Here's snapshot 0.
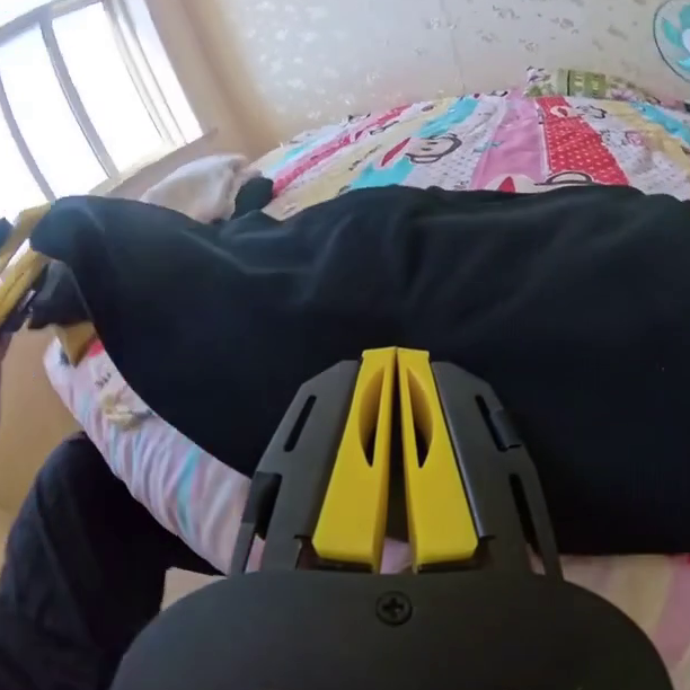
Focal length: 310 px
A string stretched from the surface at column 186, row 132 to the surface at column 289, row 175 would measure 152.2 cm.
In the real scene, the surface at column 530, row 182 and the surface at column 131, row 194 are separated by 193.9 cm, point to point.
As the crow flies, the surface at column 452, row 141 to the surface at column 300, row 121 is 157.6 cm.
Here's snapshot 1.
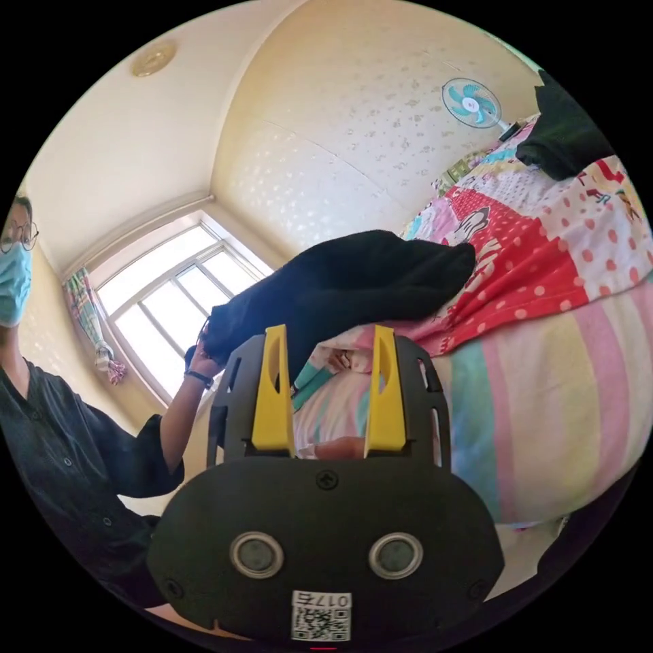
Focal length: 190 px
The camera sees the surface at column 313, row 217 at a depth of 191.4 cm.
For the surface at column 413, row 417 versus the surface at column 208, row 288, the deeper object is the surface at column 208, row 288.
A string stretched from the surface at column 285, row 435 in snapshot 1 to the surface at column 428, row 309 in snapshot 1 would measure 17.6 cm.
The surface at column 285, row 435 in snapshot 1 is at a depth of 6.1 cm.
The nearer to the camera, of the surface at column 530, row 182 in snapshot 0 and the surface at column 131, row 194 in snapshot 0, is the surface at column 530, row 182 in snapshot 0.
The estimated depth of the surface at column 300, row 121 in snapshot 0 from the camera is 173.4 cm.
